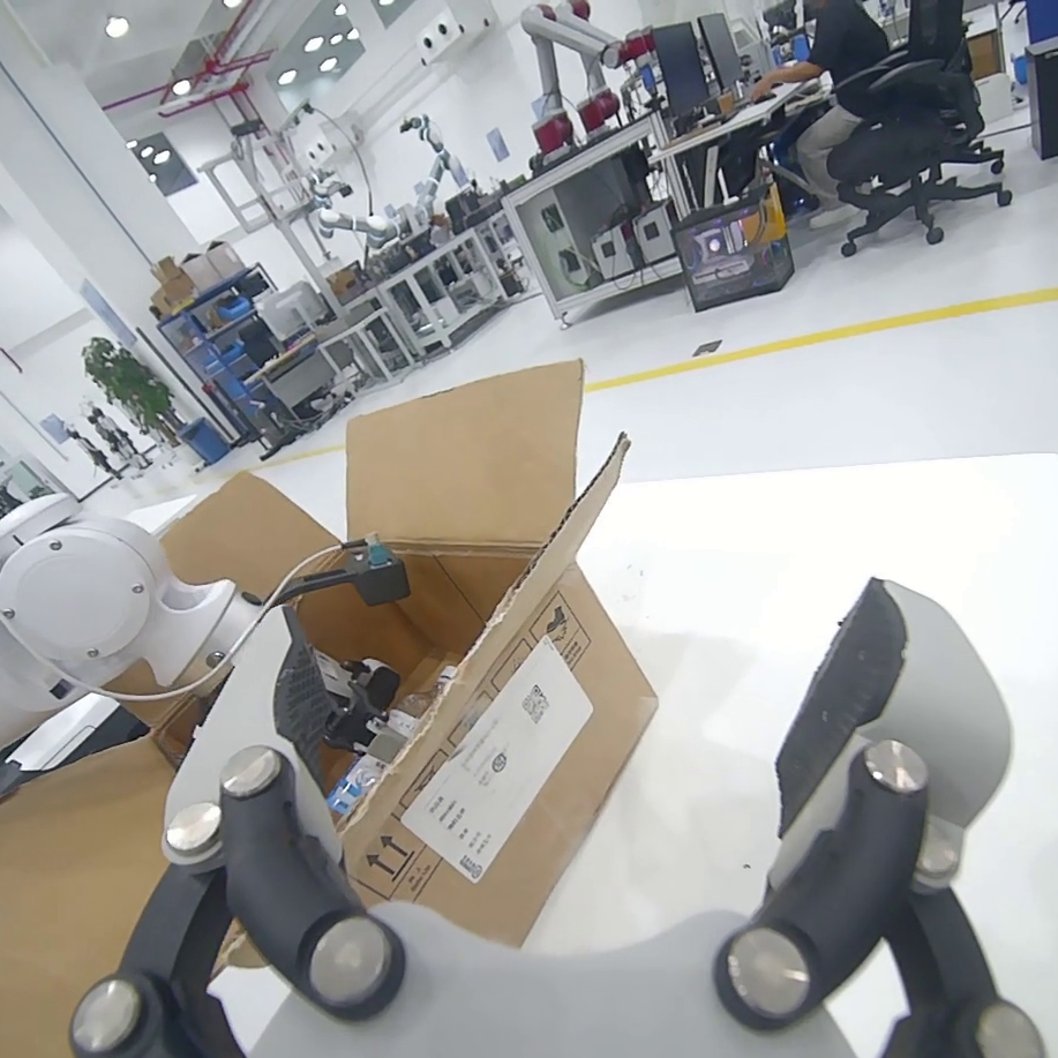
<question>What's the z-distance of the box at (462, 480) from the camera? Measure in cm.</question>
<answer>43.0</answer>
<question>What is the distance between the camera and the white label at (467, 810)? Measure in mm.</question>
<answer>303</answer>
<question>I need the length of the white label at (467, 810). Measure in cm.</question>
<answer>12.4</answer>
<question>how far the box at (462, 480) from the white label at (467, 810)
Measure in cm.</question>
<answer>24.3</answer>
